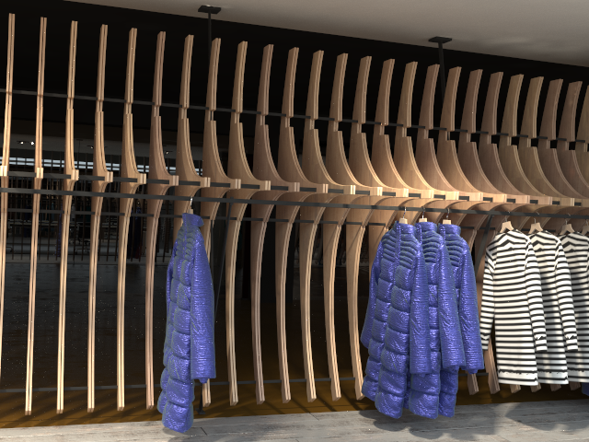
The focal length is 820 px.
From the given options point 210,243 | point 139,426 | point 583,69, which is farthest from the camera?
point 583,69

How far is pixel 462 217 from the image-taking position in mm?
5921

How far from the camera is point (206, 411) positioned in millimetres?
5629

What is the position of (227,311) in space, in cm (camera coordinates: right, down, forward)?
(-46, 62, 563)

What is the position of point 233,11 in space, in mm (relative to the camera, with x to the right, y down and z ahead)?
(-433, -1486, 5813)

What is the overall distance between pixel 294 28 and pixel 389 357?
264cm

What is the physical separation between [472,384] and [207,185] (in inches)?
103

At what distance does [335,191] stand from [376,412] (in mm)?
1643

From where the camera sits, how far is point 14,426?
16.7ft

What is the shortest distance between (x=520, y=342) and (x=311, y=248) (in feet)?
5.11

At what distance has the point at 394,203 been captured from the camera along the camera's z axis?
571 cm

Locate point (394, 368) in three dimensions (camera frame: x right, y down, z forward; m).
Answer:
(0.63, 0.94, 5.15)

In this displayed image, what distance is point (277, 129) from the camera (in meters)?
12.4

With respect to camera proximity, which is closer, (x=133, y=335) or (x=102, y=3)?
(x=102, y=3)

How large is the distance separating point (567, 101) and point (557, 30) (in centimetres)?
82

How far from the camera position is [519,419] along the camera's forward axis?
18.4 ft

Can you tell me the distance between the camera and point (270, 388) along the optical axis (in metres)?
6.42

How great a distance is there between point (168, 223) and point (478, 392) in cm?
684

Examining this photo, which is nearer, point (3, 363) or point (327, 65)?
point (3, 363)

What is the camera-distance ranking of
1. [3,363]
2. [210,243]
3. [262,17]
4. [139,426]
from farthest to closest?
[3,363]
[262,17]
[210,243]
[139,426]

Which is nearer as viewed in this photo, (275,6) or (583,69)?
(275,6)

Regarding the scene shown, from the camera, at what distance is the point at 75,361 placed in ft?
23.8

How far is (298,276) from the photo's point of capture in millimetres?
12978
